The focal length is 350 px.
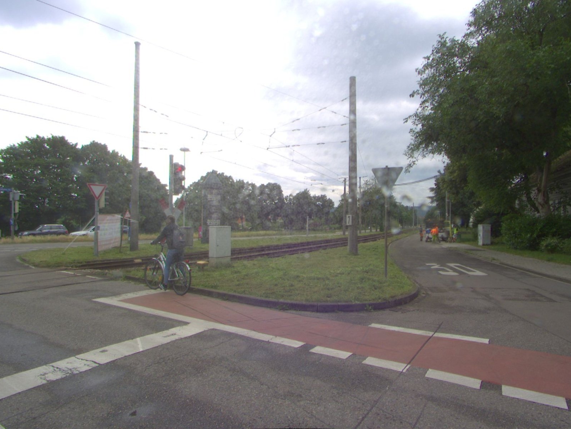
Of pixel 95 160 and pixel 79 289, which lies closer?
pixel 79 289

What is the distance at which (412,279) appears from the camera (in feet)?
33.8

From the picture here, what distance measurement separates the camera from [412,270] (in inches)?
520

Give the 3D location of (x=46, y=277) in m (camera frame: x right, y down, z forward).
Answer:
(-6.84, 1.75, 10.23)

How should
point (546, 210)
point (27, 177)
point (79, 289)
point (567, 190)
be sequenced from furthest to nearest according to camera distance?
point (27, 177), point (567, 190), point (546, 210), point (79, 289)

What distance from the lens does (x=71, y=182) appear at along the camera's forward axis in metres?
50.1

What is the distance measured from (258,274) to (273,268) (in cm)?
181

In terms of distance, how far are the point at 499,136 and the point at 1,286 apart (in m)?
22.1

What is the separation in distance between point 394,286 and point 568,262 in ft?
33.8

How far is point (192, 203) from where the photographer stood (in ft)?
236

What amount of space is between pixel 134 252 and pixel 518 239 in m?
21.7

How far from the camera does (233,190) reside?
76.9 m

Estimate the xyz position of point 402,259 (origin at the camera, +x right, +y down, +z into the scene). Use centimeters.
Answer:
(595, 219, 1757)

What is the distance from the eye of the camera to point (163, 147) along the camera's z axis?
19150 millimetres

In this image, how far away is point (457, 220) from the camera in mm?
58046

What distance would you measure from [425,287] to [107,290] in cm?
798

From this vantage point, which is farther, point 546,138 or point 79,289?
point 546,138

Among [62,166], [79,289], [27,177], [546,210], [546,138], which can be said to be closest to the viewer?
[79,289]

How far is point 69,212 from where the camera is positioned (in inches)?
1963

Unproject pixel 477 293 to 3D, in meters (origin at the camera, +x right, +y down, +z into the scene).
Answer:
(4.76, 1.88, 8.49)

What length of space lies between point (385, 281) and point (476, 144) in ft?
46.4

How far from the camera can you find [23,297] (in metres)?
7.32

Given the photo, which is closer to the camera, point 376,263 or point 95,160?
point 376,263
